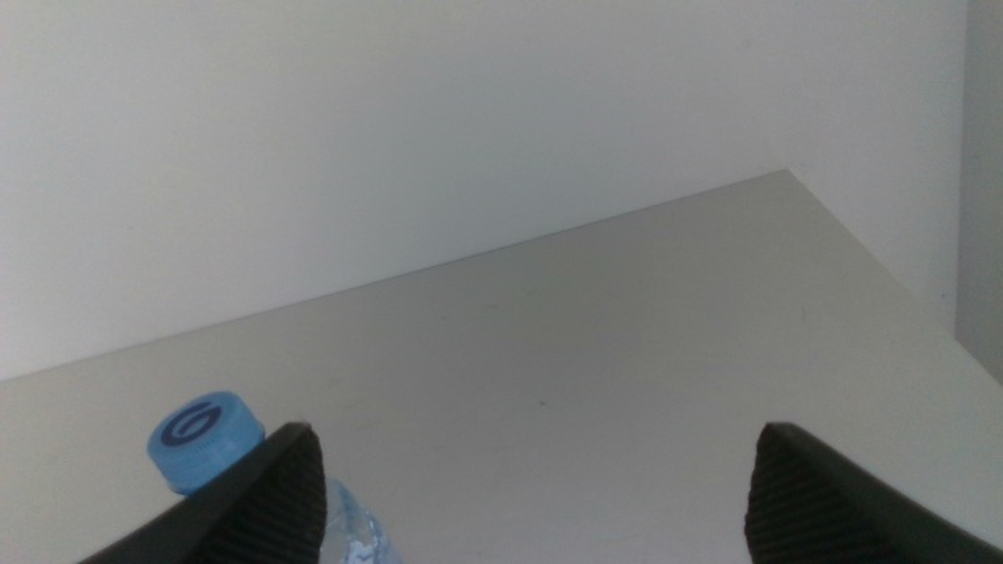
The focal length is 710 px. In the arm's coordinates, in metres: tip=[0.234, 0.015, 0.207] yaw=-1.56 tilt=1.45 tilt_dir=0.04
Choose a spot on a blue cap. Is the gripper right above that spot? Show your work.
Blue cap: pixel (210, 431)
Going straight down, the gripper lands: below the image
Error right in the image ≈ -0.107 m
Error up in the image ≈ 0.079 m
Image right, in the arm's axes = (cos(yaw), sin(yaw)) = (cos(-1.56), sin(-1.56)) = (0.011, -1.000)
Image up, in the arm's axes = (-sin(yaw), cos(yaw)) = (1.000, 0.011)
Move = error right * image right + error up * image up = -0.107 * (0.011, -1.000) + 0.079 * (1.000, 0.011) = (0.078, 0.108) m
Target = tip + move = (0.234, 0.015) + (0.078, 0.108) = (0.312, 0.123) m
Distance to move = sqrt(0.078^2 + 0.108^2) = 0.133 m
Lined up (within 0.02 m)? 0.133 >= 0.02, so no
